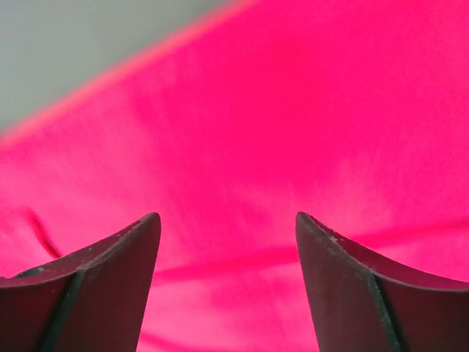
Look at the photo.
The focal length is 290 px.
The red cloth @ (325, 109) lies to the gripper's right.
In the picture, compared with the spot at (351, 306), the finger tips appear higher.
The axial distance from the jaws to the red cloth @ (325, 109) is 0.081 m.
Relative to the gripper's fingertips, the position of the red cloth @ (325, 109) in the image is higher.
